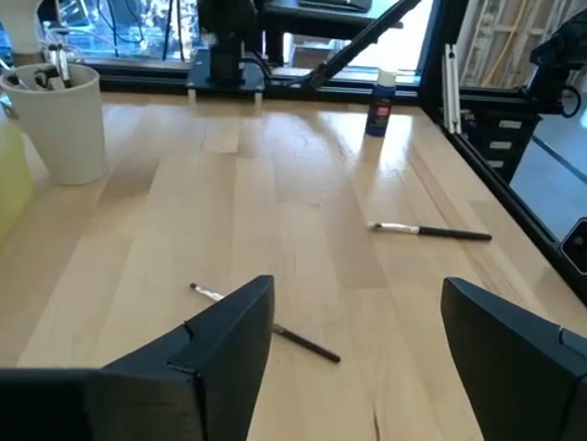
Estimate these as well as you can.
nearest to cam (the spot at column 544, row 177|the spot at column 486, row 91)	The spot at column 486, row 91
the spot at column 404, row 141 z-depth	59.9 centimeters
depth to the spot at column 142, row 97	64.9 centimeters
